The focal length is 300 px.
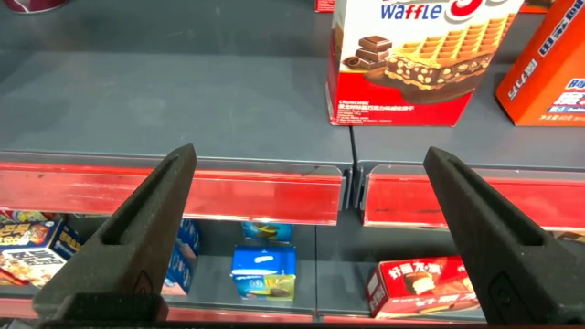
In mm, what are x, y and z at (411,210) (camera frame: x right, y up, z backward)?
(83, -31, -205)

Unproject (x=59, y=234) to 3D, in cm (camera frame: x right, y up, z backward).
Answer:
(-35.3, -10.5, -45.3)

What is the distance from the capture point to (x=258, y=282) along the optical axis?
45.1cm

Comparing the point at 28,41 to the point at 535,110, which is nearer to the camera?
the point at 535,110

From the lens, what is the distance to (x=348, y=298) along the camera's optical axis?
0.522 metres

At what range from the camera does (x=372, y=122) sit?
0.220 m

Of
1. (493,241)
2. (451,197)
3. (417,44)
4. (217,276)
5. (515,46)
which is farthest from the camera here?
(217,276)

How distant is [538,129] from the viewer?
0.723 feet

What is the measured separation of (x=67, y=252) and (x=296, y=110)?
0.456 meters

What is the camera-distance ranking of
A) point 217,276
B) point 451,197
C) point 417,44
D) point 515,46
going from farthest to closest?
1. point 217,276
2. point 515,46
3. point 417,44
4. point 451,197

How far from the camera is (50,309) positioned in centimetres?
6.1

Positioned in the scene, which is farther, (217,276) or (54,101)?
(217,276)

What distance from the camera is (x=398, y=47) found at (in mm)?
175

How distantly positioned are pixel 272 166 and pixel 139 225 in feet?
0.413

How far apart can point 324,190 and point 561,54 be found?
0.169 meters

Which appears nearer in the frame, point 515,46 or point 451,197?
point 451,197

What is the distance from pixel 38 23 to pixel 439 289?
0.609m

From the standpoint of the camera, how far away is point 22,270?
1.576 ft

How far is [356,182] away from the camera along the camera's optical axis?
20.6cm

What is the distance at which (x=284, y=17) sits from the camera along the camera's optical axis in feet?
1.110

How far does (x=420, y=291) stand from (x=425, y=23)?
385 millimetres

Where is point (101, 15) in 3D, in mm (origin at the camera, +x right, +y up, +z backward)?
(-223, 176, -347)

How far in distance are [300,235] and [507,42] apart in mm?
446
